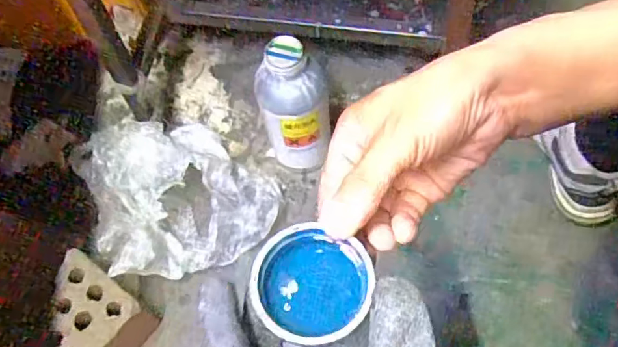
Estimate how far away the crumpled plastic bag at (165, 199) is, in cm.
68.3
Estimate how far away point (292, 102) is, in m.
0.632
